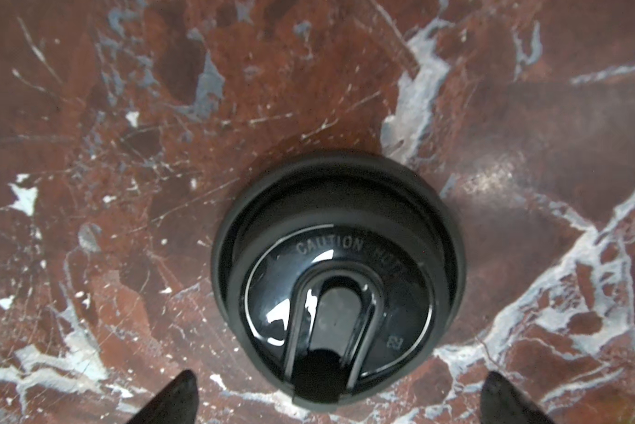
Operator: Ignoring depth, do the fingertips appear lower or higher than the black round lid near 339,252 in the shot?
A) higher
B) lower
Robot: B
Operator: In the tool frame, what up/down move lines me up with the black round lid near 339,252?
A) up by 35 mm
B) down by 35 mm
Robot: A
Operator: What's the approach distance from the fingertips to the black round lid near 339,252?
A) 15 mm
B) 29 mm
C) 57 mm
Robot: A
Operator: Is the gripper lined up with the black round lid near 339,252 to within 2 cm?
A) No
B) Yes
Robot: A
